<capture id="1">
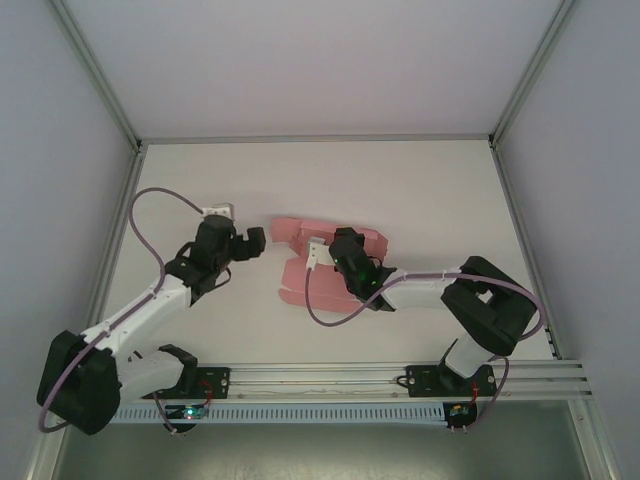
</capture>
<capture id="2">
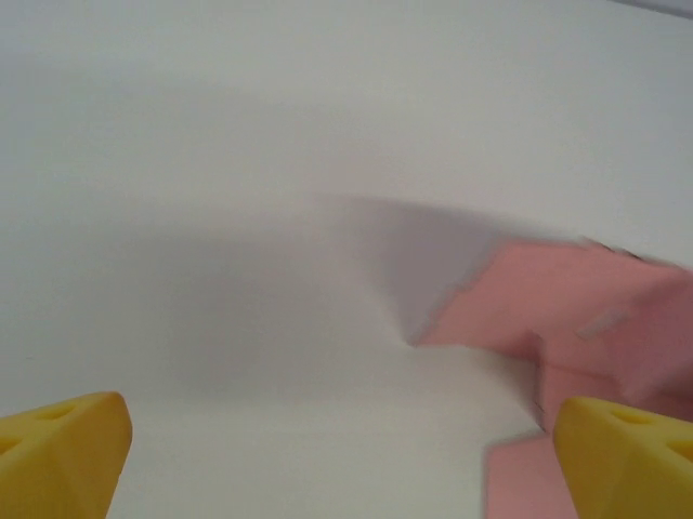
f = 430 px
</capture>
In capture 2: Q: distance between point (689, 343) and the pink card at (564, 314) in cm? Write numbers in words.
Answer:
five centimetres
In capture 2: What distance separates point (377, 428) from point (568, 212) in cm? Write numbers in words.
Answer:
twenty-one centimetres
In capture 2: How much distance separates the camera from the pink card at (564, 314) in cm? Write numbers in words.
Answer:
twenty-one centimetres
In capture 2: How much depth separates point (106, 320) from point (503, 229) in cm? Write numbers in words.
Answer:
eight centimetres
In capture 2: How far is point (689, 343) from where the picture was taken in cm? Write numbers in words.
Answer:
eighteen centimetres
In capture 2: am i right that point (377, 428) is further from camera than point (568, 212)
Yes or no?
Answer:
no
